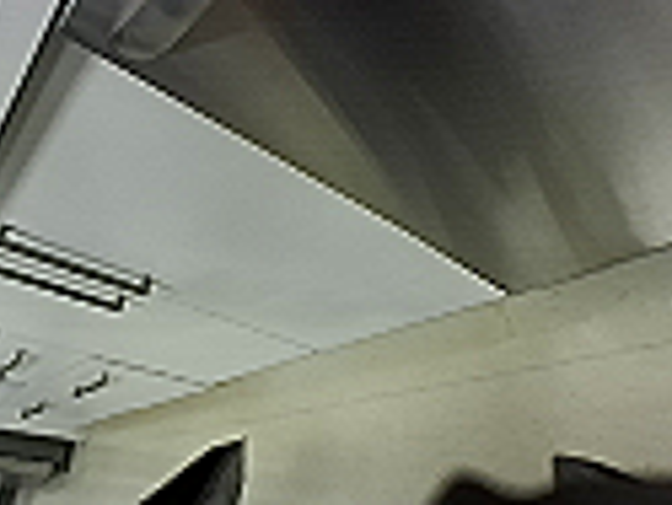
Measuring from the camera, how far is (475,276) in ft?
2.628

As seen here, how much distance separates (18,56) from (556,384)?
863 millimetres

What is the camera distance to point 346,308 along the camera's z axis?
921mm

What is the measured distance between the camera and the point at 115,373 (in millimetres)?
1416

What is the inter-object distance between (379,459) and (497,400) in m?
0.293

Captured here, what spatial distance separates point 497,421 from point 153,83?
77.7 centimetres

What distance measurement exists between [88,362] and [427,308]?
0.990 meters

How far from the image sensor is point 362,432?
42.60 inches

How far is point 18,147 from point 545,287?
2.815 ft

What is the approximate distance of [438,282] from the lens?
81.8 centimetres

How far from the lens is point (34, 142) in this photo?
0.562m

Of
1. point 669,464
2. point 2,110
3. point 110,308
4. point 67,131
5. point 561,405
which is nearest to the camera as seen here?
point 2,110

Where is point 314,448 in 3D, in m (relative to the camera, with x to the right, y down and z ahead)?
(-0.052, 0.477, 1.178)

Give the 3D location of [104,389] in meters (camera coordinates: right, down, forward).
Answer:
(-0.768, 0.457, 1.599)

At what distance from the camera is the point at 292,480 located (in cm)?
119.0

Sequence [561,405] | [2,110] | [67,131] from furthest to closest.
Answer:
[561,405] → [67,131] → [2,110]

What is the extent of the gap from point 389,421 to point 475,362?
233 mm

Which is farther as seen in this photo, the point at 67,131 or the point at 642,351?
the point at 642,351

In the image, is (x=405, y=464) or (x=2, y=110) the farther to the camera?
(x=405, y=464)

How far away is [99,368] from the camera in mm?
1384

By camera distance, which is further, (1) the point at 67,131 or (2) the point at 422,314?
(2) the point at 422,314

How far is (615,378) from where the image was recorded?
76.9 centimetres

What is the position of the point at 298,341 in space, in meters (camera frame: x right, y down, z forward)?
(-0.084, 0.199, 1.086)
